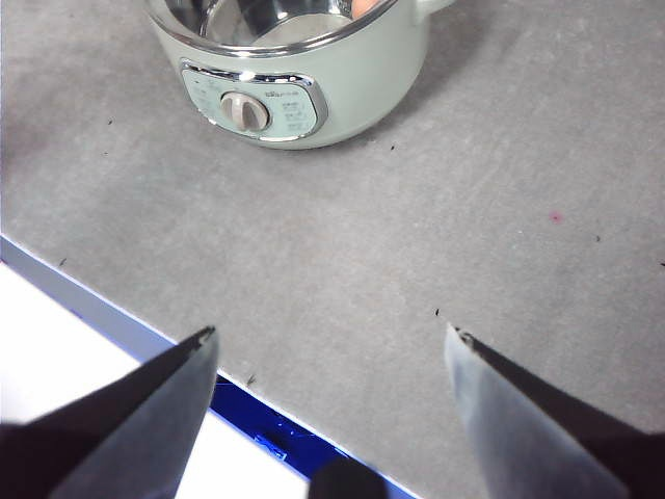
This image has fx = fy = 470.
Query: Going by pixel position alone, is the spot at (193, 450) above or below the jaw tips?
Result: below
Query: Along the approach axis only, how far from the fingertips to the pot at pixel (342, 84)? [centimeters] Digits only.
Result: 27.4
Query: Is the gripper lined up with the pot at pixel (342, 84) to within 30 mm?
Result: no
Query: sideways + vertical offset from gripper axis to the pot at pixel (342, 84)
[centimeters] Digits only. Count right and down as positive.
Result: 0.2, -5.9
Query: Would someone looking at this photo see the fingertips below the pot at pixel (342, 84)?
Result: yes
